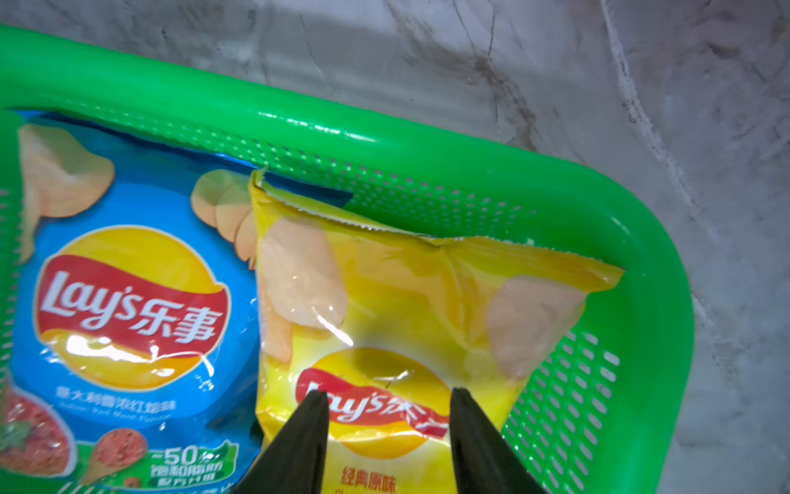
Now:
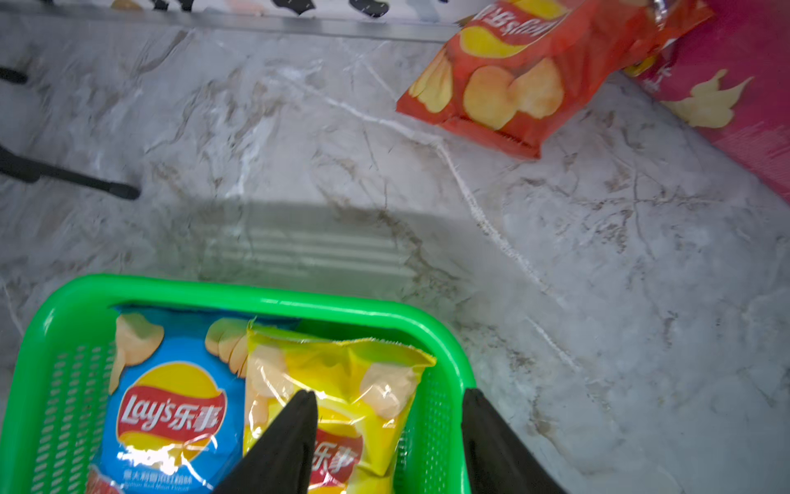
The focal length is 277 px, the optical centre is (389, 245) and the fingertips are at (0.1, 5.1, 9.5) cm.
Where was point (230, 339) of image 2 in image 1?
[236, 205]
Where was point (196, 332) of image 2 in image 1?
[174, 182]
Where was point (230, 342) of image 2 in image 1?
[236, 210]
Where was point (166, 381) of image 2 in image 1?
[122, 257]
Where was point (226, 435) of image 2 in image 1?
[228, 356]
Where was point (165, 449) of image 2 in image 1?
[125, 362]
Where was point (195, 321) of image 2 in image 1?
[172, 164]
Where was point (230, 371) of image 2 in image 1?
[238, 257]
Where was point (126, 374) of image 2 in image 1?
[46, 233]
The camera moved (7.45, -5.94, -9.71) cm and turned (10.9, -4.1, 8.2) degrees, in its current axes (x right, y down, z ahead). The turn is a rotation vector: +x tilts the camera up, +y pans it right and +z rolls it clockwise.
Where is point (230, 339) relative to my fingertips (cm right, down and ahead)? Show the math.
In image 1: (236, 205)
Lens distortion: small, but non-square pixels can throw off triangulation
Estimated depth ≈ 24.7 cm
Right of the camera ≈ -14.2 cm
Down from the camera ≈ 7.8 cm
From the fingertips = (right, down, depth) - fingertips = (-14.2, 7.8, 24.7) - (0.1, 5.1, 9.5) = (-14.3, 2.7, 15.2) cm
Between the fingers? no
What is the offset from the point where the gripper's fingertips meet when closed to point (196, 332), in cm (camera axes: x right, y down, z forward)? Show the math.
In image 1: (174, 182)
Lens distortion: small, but non-square pixels can throw off triangulation
Estimated depth ≈ 24.7 cm
Right of the camera ≈ -17.2 cm
Down from the camera ≈ 7.3 cm
From the fingertips = (right, down, depth) - fingertips = (-17.2, 7.3, 24.7) - (0.1, 5.1, 9.5) = (-17.3, 2.2, 15.2) cm
Between the fingers? no
